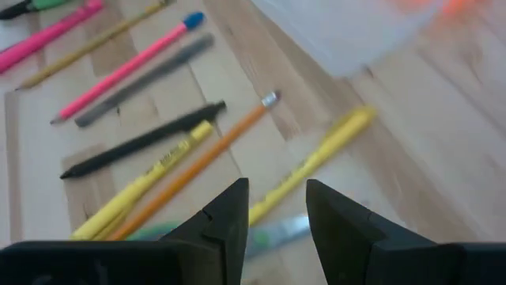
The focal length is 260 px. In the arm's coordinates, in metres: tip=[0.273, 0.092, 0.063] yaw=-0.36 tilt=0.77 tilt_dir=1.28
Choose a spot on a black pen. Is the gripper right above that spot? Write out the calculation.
Black pen: pixel (185, 123)
Spot straight below the gripper: (275, 216)
Gap right in the image: about -0.075 m
Gap up in the image: about 0.077 m
Image right, in the arm's axes = (cos(yaw), sin(yaw)) = (cos(-0.36), sin(-0.36)) = (0.936, -0.352)
Image up, in the arm's axes = (-sin(yaw), cos(yaw)) = (0.352, 0.936)
Move = gap right * image right + gap up * image up = -0.075 * (0.936, -0.352) + 0.077 * (0.352, 0.936) = (-0.043, 0.098) m
Target = tip + move = (0.273, 0.092) + (-0.043, 0.098) = (0.230, 0.190) m
Length of the move = sqrt((-0.043)^2 + 0.098^2) = 0.107 m
Lined up (within 0.02 m)? 0.107 >= 0.02, so no
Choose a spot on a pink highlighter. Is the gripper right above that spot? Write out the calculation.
Pink highlighter: pixel (24, 48)
Spot straight below the gripper: (275, 216)
Gap right in the image: about -0.261 m
Gap up in the image: about 0.172 m
Image right, in the arm's axes = (cos(yaw), sin(yaw)) = (cos(-0.36), sin(-0.36)) = (0.936, -0.352)
Image up, in the arm's axes = (-sin(yaw), cos(yaw)) = (0.352, 0.936)
Move = gap right * image right + gap up * image up = -0.261 * (0.936, -0.352) + 0.172 * (0.352, 0.936) = (-0.184, 0.253) m
Target = tip + move = (0.273, 0.092) + (-0.184, 0.253) = (0.089, 0.345) m
Length of the move = sqrt((-0.184)^2 + 0.253^2) = 0.313 m
Lined up (within 0.02 m)? 0.313 >= 0.02, so no
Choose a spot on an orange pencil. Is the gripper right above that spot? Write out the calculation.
Orange pencil: pixel (130, 226)
Spot straight below the gripper: (275, 216)
Gap right in the image: about -0.106 m
Gap up in the image: about -0.008 m
Image right, in the arm's axes = (cos(yaw), sin(yaw)) = (cos(-0.36), sin(-0.36)) = (0.936, -0.352)
Image up, in the arm's axes = (-sin(yaw), cos(yaw)) = (0.352, 0.936)
Move = gap right * image right + gap up * image up = -0.106 * (0.936, -0.352) + (-0.008) * (0.352, 0.936) = (-0.102, 0.030) m
Target = tip + move = (0.273, 0.092) + (-0.102, 0.030) = (0.171, 0.122) m
Length of the move = sqrt((-0.102)^2 + 0.030^2) = 0.106 m
Lined up (within 0.02 m)? 0.106 >= 0.02, so no
